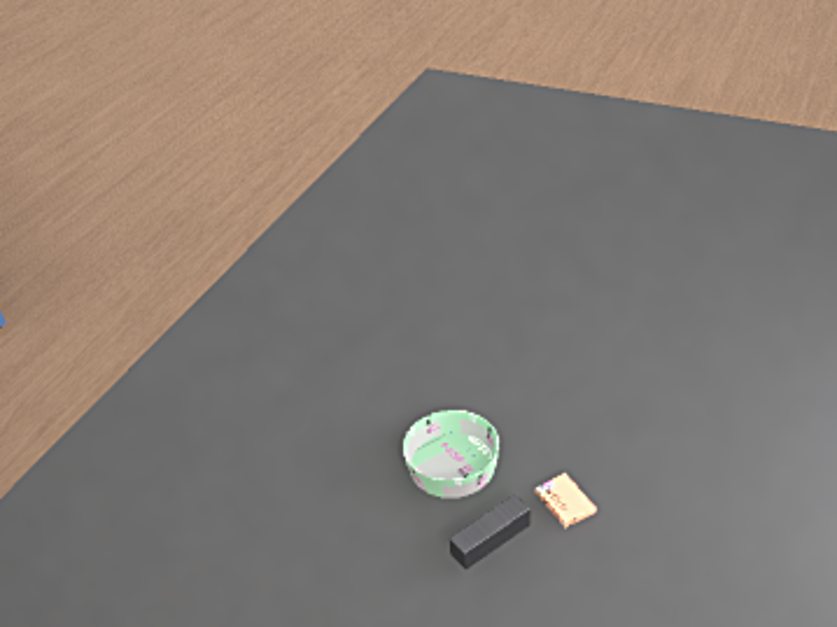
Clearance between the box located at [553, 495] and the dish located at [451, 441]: 4.7 centimeters
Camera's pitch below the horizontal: 38 degrees
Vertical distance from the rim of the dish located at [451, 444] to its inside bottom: 3.0 centimeters
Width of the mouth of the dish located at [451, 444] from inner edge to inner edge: 9.5 centimeters
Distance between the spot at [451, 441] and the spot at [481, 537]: 15.2 centimeters
